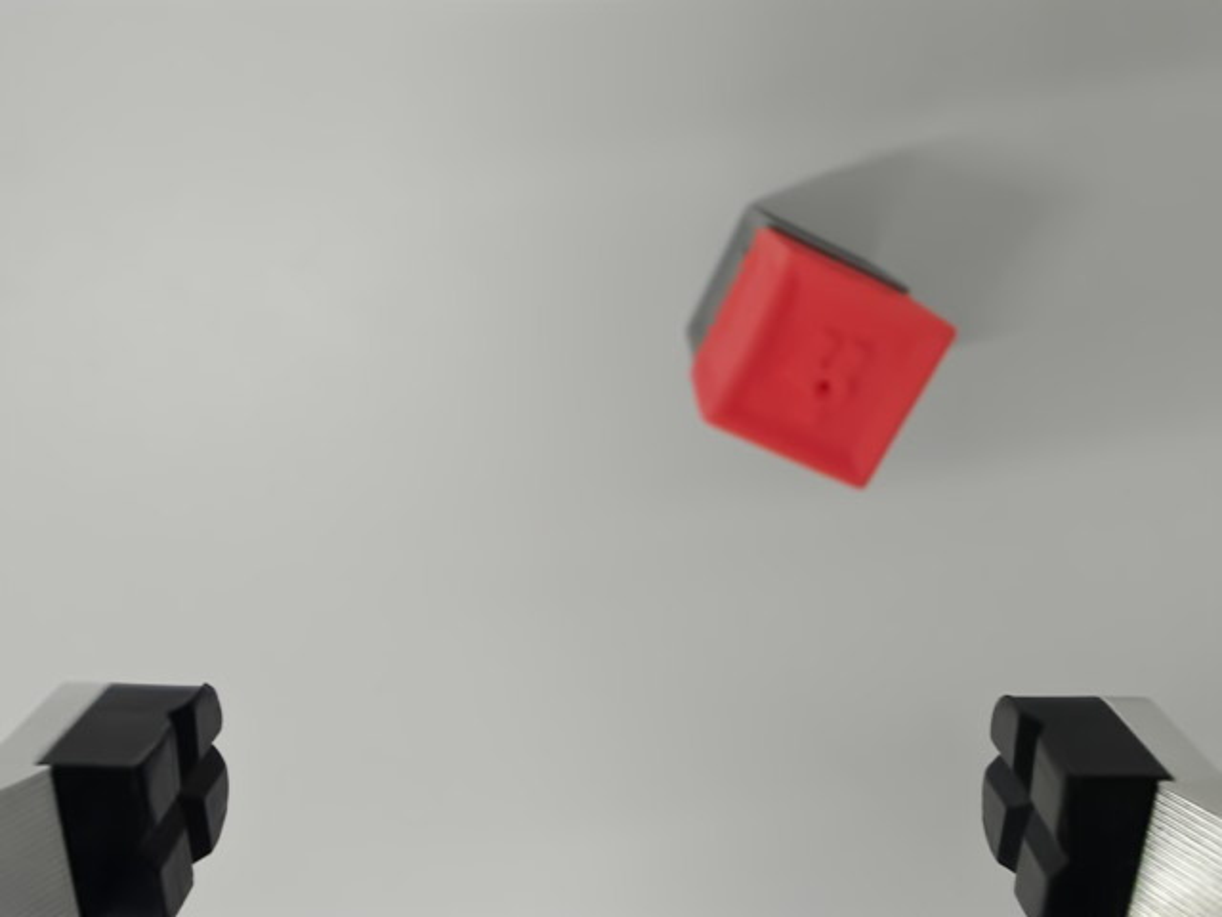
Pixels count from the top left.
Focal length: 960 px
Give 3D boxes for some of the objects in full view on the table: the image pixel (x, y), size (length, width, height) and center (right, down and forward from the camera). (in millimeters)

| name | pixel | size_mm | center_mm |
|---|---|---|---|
| red cube | [808, 352] | [59, 58, 106] | [61, -44, 326] |

